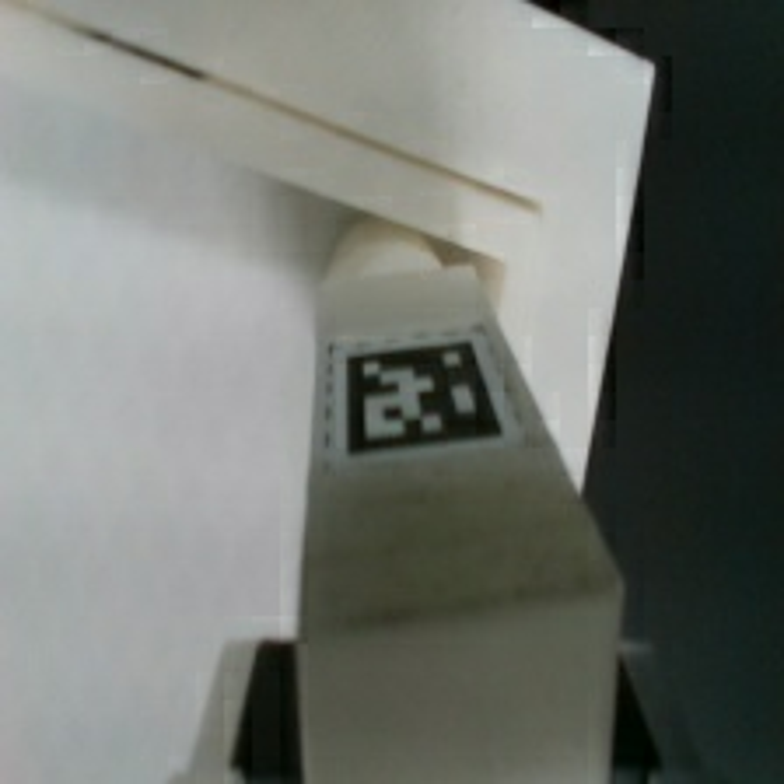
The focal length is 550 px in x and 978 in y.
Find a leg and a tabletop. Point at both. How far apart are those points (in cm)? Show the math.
Leg: pixel (439, 526), depth ≈ 5.9 cm
Tabletop: pixel (141, 421), depth ≈ 13.5 cm
Offset in the image plane ≈ 6.7 cm
Depth offset = 13.5 − 5.9 = 7.6 cm
Distance = √(offset in the image plane² + depth offset²) = √(6.7² + 7.6²) = 10.1 cm
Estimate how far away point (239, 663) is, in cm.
7.6
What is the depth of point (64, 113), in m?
0.120
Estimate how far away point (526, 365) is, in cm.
12.1
